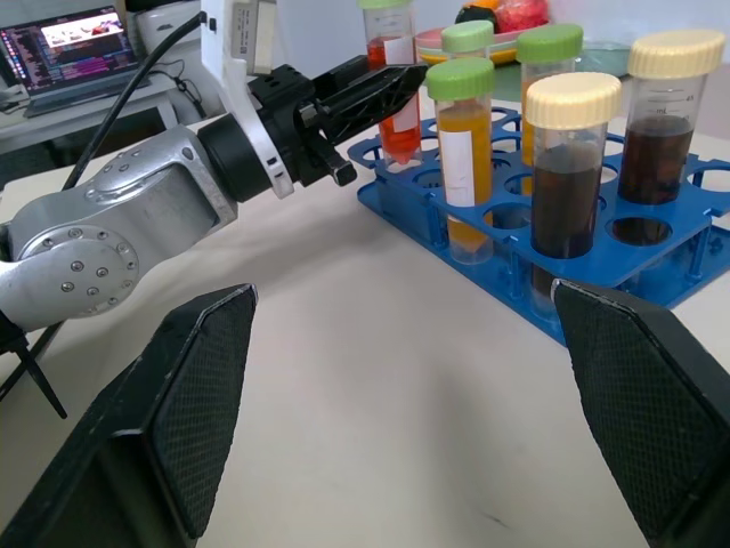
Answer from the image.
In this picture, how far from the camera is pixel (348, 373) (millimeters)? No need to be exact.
In this image, the depth of pixel (348, 373) is roughly 225 mm.
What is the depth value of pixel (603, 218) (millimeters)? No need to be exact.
The z-distance from the camera to pixel (603, 218) is 225 mm.
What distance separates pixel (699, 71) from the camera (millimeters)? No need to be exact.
The distance from the camera to pixel (699, 71) is 189 mm.
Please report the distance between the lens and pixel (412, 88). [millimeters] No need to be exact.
The z-distance from the camera to pixel (412, 88) is 263 mm.
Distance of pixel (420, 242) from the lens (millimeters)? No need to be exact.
The depth at pixel (420, 242) is 307 mm.
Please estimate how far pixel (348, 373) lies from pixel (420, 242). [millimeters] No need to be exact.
A straight line from pixel (348, 373) to pixel (420, 242) would be 118 mm long.
